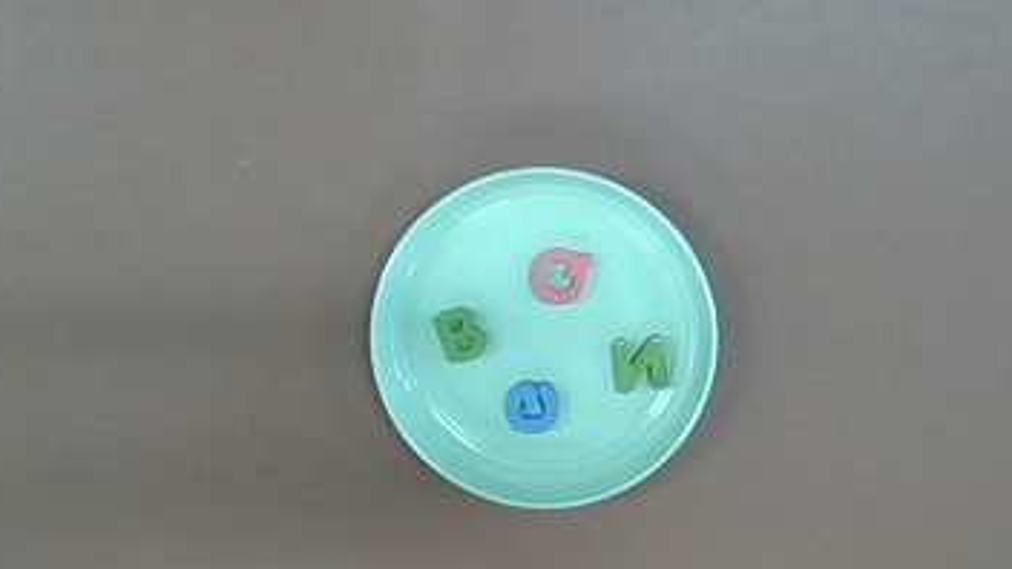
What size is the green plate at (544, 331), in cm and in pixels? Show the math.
True span ≈ 19.8 cm
Opposite edges: (372, 337), (717, 337)
Span in the image = 717 − 372 = 345 px
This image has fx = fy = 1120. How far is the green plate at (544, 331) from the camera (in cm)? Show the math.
Depth = focal length × true span / span in the image = 1120 × 19.8 / 345 = 64.3 cm
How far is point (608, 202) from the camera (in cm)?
63.2
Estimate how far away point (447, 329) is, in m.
0.654
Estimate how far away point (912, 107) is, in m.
0.626
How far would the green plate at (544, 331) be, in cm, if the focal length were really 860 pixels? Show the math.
Depth = focal length × true span / span in the image = 860 × 19.8 / 345 = 49.4 cm
